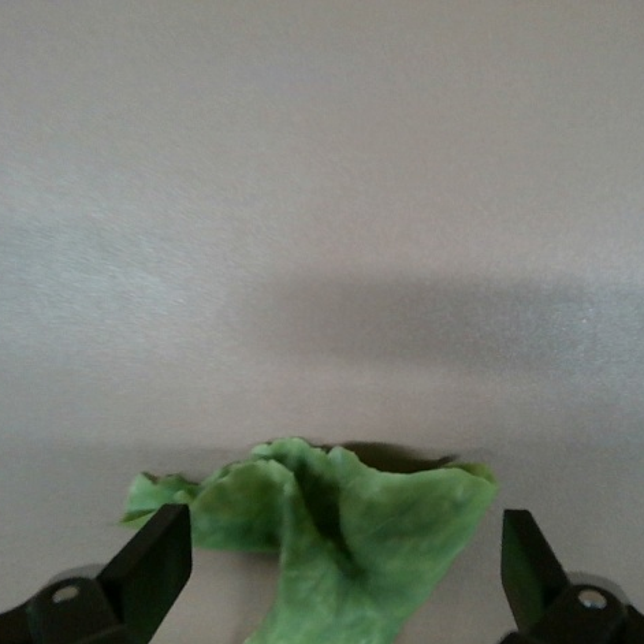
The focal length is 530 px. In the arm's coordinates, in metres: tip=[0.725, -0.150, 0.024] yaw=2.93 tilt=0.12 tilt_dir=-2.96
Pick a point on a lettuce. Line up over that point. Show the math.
Lettuce: pixel (335, 540)
Where the gripper would land: (346, 528)
Gap right in the image ≈ -0.004 m
Gap up in the image ≈ -0.006 m
Image right, in the arm's axes = (cos(yaw), sin(yaw)) = (cos(2.93), sin(2.93)) = (-0.978, 0.210)
Image up, in the arm's axes = (-sin(yaw), cos(yaw)) = (-0.210, -0.978)
Move = gap right × image right + gap up × image up = -0.004 × (-0.978, 0.210) + (-0.006) × (-0.210, -0.978) = (0.005, 0.005) m
Target = tip + move = (0.725, -0.150) + (0.005, 0.005) = (0.730, -0.145) m
Length of the move = √(0.005² + 0.005²) = 0.007 m
Lined up before the move (within 0.02 m)? 0.007 < 0.02, so yes
